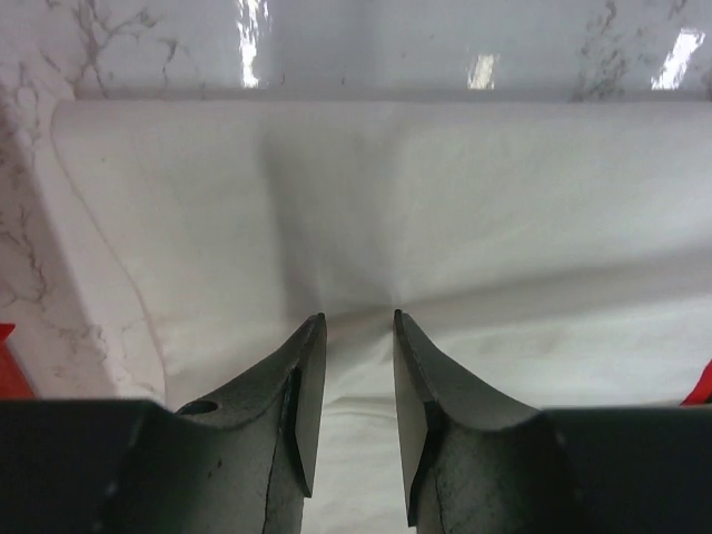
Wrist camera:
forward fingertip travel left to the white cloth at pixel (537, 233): 0.016 m.
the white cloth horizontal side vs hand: Right.
